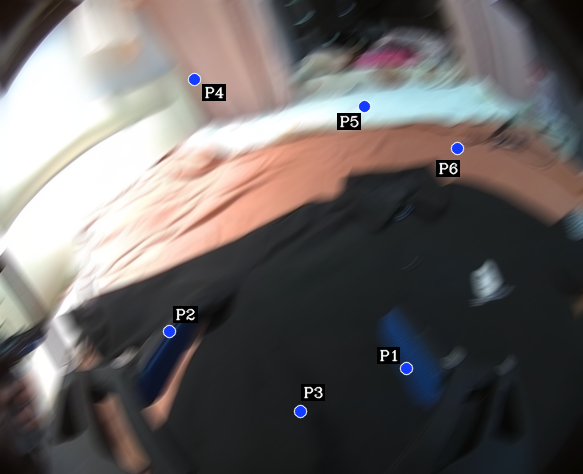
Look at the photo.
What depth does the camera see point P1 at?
~7.8cm.
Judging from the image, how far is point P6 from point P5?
~53.2cm.
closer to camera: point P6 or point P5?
Point P6.
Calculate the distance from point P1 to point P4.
~181.9cm.
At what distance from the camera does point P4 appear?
~118.8cm.
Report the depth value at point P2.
~8.3cm.
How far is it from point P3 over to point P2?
~16.8cm.
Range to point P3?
~17.8cm.
